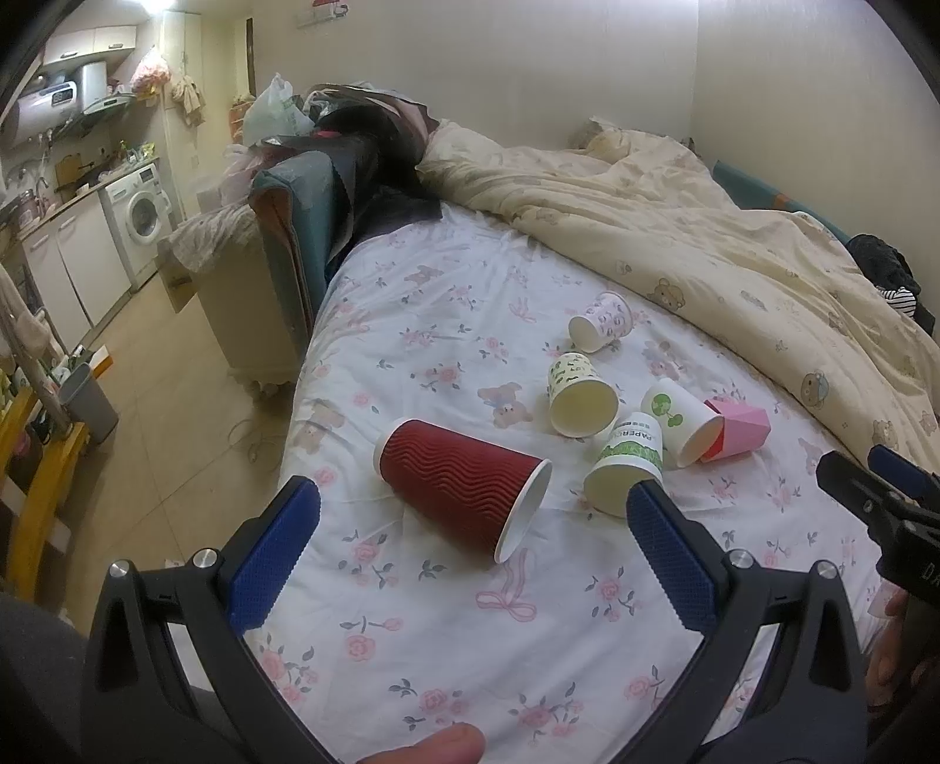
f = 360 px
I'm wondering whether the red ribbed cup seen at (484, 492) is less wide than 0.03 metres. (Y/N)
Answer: N
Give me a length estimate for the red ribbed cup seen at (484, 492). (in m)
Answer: 0.141
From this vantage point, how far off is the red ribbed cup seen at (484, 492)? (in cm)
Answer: 23.0
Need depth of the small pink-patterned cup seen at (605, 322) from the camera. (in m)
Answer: 0.434
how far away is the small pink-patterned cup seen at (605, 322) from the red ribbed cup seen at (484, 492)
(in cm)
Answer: 29.7
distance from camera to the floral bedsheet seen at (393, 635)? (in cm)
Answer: 20.3
